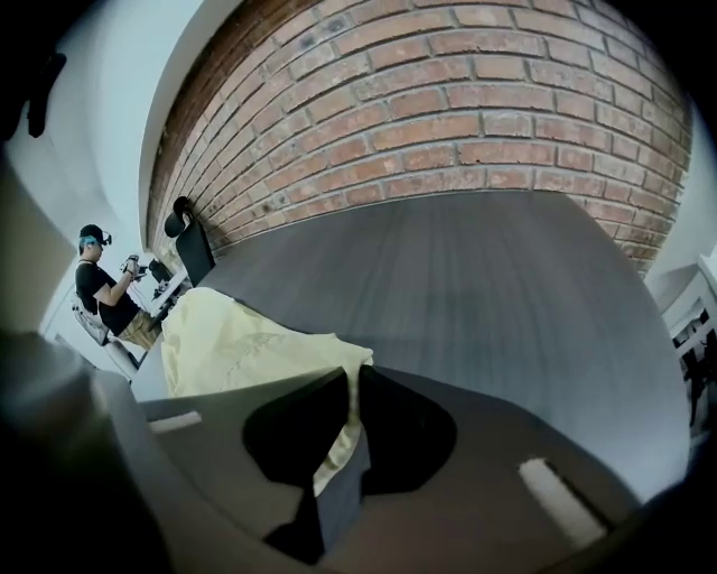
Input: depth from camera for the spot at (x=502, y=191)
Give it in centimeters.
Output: 28.2 centimeters
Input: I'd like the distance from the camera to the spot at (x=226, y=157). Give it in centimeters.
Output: 42.4 centimeters
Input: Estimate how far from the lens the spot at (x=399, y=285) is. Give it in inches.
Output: 8.2 inches
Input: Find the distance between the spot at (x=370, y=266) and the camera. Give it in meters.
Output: 0.253 meters
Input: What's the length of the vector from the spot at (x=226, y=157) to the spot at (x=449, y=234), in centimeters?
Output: 73.0 centimeters
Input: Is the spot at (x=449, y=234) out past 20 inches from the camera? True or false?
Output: false
